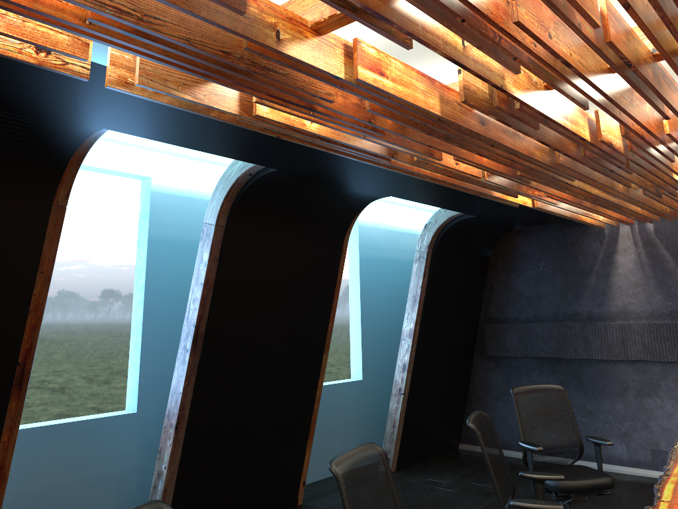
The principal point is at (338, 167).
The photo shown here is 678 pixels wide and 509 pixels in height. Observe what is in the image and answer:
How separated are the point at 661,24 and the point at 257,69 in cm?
171

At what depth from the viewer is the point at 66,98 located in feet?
10.3

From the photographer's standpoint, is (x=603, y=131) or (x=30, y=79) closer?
(x=30, y=79)

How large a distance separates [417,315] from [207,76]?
18.0 feet

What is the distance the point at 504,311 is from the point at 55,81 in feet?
23.0

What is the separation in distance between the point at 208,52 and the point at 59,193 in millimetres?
2239

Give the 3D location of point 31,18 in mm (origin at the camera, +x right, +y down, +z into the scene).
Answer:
(-1085, -525, 2049)

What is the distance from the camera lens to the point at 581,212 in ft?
21.1

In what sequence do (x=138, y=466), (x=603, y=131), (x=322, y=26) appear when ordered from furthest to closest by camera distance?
(x=138, y=466)
(x=603, y=131)
(x=322, y=26)

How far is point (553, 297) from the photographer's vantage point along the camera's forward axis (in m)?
7.86

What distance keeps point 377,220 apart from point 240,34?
6652mm

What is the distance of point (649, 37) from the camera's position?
2265mm

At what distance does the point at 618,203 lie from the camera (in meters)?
5.90

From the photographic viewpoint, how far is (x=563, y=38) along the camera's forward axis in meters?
2.51

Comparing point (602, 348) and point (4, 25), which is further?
point (602, 348)

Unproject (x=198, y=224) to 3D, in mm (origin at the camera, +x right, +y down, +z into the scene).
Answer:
(-1513, 613, 6243)

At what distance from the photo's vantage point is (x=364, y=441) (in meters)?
7.60

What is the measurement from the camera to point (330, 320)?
6.13m

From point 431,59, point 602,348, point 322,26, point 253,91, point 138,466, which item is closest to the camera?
point 322,26

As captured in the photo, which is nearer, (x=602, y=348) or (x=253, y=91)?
(x=253, y=91)

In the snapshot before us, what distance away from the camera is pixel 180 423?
485 centimetres

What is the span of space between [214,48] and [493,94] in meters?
1.50

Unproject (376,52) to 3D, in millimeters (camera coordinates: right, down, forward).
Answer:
(178, -550, 2770)
